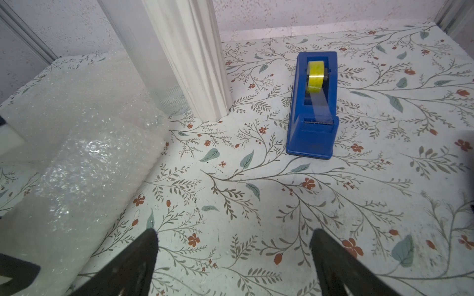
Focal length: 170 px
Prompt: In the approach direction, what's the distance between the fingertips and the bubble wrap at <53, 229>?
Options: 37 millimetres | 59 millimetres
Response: 59 millimetres

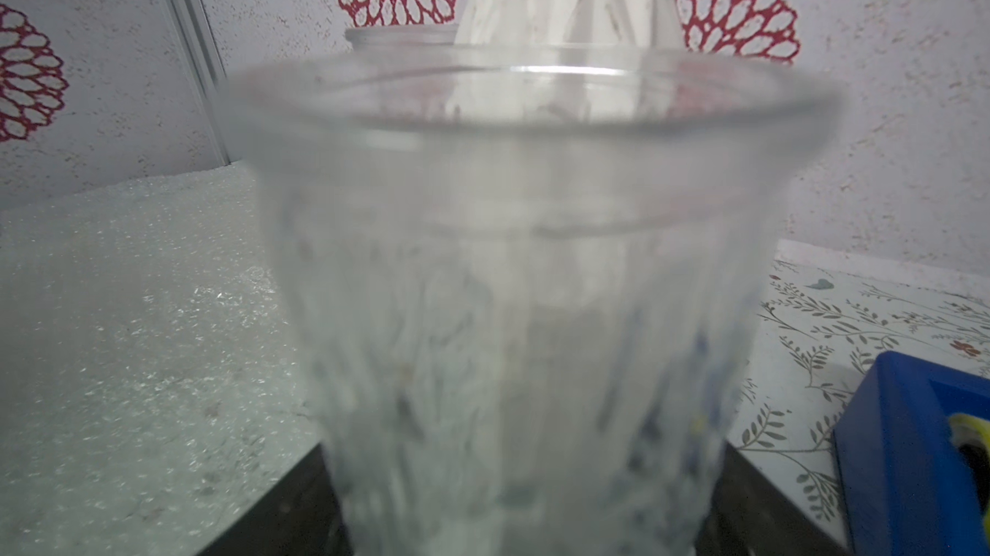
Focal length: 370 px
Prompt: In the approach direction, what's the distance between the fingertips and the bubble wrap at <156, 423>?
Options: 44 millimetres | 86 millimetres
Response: 86 millimetres

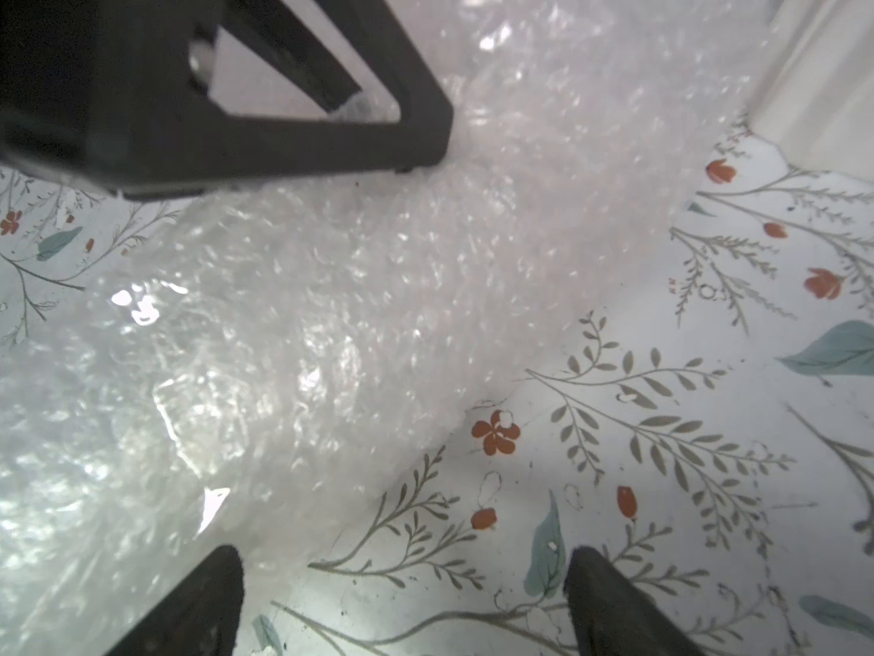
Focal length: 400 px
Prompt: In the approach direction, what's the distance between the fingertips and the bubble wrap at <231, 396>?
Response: 16 millimetres

